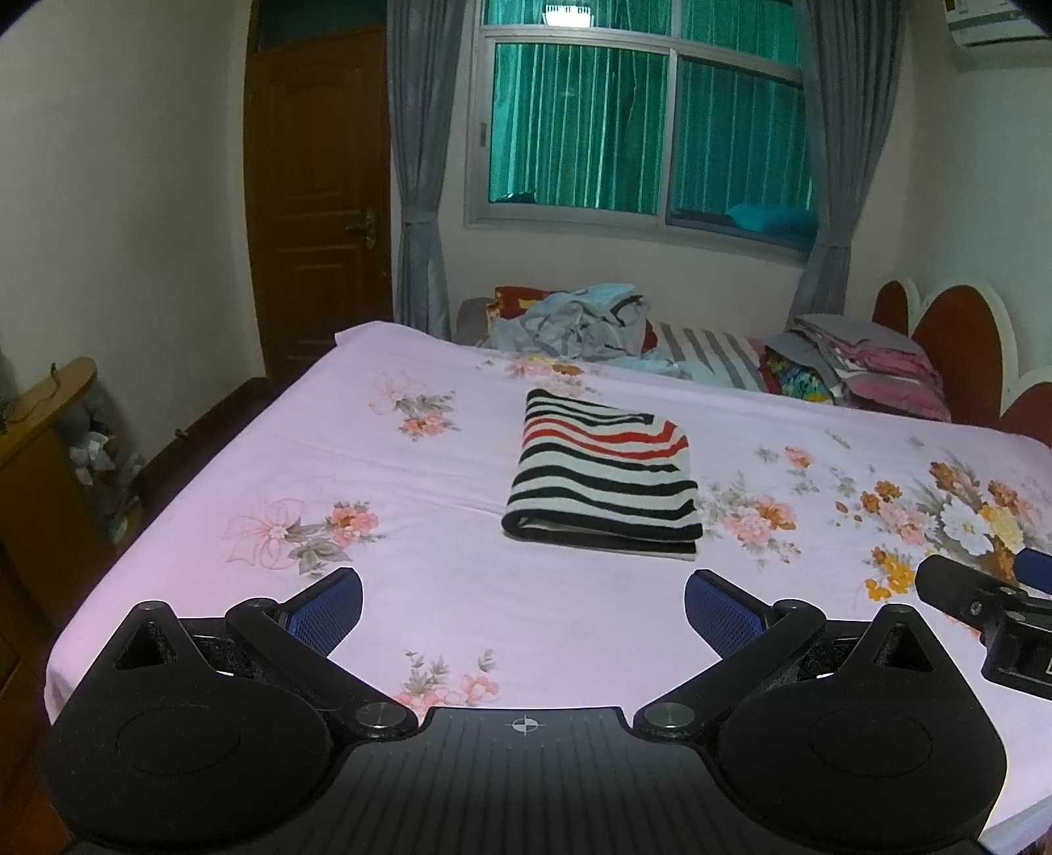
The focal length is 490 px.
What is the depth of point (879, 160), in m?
1.561
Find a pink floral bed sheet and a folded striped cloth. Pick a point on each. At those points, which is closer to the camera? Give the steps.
Pink floral bed sheet: pixel (407, 578), depth ~ 47.1 cm
Folded striped cloth: pixel (602, 485), depth ~ 56.6 cm
Compare the depths: 47.1 < 56.6
Answer: pink floral bed sheet
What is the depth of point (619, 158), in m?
1.915
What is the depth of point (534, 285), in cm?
214.5
